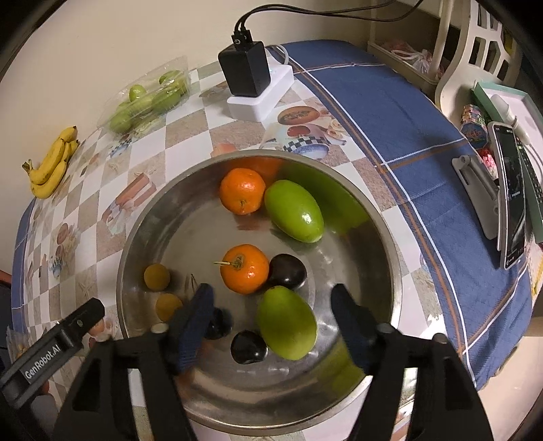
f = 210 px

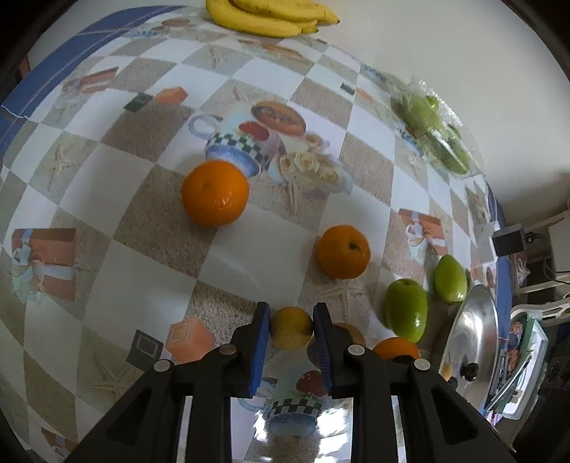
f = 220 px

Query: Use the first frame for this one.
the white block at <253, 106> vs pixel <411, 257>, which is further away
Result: the white block at <253, 106>
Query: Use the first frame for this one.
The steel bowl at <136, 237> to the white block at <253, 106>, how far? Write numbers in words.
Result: nineteen centimetres
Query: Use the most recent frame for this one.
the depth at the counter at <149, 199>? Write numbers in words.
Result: twelve centimetres
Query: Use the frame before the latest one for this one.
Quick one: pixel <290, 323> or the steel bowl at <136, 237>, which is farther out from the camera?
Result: the steel bowl at <136, 237>
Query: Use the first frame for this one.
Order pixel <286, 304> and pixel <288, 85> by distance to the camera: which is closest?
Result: pixel <286, 304>
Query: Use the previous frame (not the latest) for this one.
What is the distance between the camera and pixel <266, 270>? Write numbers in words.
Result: fifteen centimetres
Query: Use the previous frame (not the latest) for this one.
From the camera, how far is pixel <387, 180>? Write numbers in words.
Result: eighteen centimetres
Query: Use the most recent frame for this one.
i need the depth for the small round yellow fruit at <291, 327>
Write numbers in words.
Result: eleven centimetres
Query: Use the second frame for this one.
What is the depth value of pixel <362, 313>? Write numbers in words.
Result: sixteen centimetres
